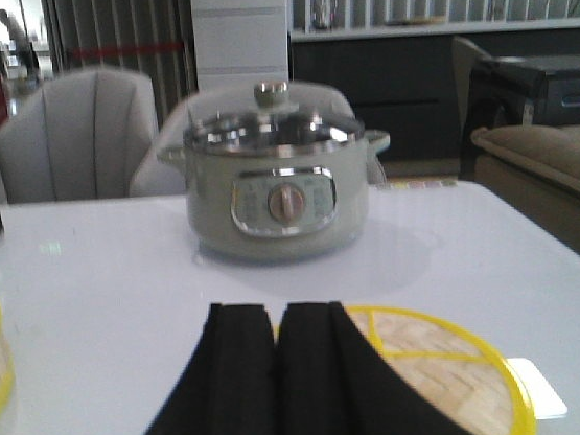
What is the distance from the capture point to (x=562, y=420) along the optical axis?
1.268 feet

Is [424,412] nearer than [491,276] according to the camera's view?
Yes

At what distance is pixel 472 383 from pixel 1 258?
1.969 ft

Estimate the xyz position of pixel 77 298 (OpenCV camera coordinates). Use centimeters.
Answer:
(-23.7, 9.0, 57.2)

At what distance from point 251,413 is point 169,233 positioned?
26.67 inches

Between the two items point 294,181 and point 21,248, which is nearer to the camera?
point 294,181

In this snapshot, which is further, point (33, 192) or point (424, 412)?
point (33, 192)

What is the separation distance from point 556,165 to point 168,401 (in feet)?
4.78

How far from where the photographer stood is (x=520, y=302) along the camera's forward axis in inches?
21.18

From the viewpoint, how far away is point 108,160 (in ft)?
4.88

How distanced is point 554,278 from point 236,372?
57.7cm

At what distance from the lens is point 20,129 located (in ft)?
4.71

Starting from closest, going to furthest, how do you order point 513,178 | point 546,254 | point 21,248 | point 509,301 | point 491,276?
point 509,301 < point 491,276 < point 546,254 < point 21,248 < point 513,178

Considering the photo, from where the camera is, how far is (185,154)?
24.99 inches

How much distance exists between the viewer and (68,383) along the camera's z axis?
0.44 meters

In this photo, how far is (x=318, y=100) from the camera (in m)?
1.03

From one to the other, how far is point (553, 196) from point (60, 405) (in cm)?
128.9

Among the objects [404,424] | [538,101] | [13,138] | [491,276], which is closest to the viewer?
[404,424]

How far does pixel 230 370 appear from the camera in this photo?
92 millimetres

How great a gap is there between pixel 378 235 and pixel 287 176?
0.20m

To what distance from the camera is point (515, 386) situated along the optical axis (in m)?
0.39

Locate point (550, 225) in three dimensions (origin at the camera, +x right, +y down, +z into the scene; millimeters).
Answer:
(671, 19, 1369)

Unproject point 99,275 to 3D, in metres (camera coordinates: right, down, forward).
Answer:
(-0.232, 0.071, 0.623)
